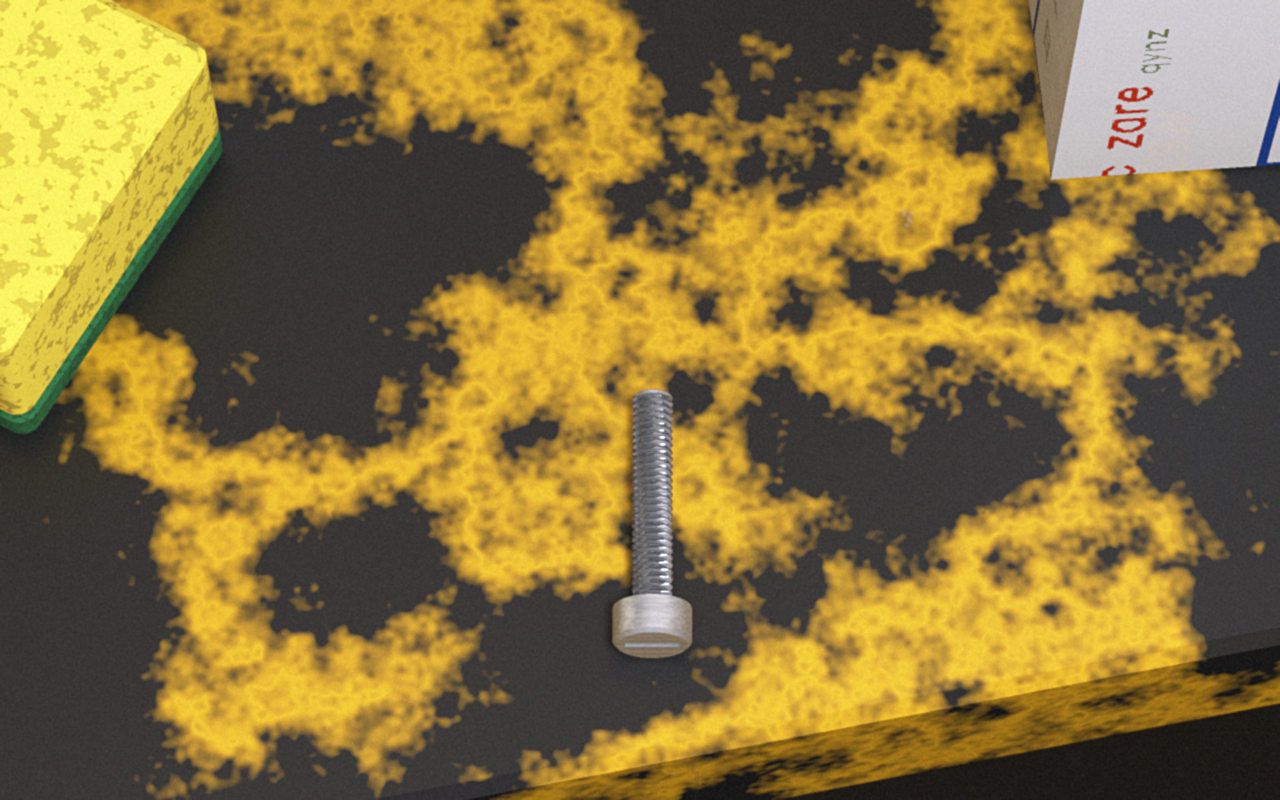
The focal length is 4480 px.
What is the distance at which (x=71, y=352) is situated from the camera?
26.00 inches

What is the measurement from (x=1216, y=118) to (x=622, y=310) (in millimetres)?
93

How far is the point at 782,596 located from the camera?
0.651m

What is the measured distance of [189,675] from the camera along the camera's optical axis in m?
0.646

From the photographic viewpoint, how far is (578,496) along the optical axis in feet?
2.156

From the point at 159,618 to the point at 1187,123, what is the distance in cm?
16.8

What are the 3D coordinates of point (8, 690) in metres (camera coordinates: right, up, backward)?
(-0.091, -0.042, -0.645)

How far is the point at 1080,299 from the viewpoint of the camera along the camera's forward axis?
26.39 inches

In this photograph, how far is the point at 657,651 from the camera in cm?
64.4

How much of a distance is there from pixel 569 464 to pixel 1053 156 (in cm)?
8.7

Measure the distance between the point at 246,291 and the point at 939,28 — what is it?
114 mm

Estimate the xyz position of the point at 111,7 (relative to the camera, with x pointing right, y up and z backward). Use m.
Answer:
(-0.077, 0.057, -0.655)

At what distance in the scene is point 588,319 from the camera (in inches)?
26.34

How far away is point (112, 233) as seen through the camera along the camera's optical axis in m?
0.651
